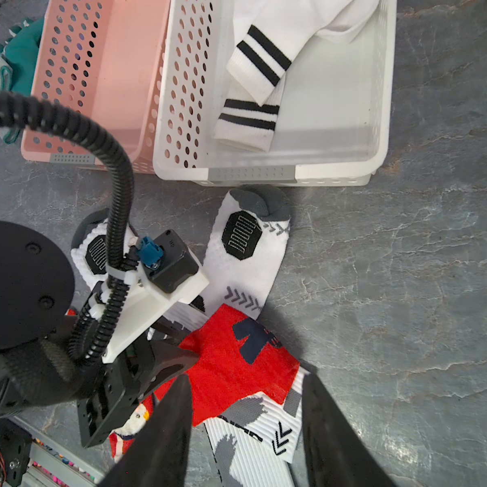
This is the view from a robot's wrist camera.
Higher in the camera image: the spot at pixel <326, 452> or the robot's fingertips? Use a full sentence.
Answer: In the camera image, the robot's fingertips appear higher than the spot at pixel <326, 452>.
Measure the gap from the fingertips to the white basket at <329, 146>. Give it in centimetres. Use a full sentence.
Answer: The white basket at <329, 146> lies roughly 25.3 cm from the fingertips.
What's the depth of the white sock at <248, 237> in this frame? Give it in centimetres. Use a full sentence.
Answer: In this image, the depth of the white sock at <248, 237> is roughly 30.5 cm.
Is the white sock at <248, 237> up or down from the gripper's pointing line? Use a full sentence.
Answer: In the gripper's own frame, pointing straight at the white sock at <248, 237> requires the gripper to move down.
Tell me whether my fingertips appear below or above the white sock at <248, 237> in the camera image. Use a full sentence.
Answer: The fingertips appear below the white sock at <248, 237> in the camera image.
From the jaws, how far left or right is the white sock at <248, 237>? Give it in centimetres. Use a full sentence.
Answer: Centering the tool tip on the white sock at <248, 237> calls for a sideways translation of 0.3 cm right.
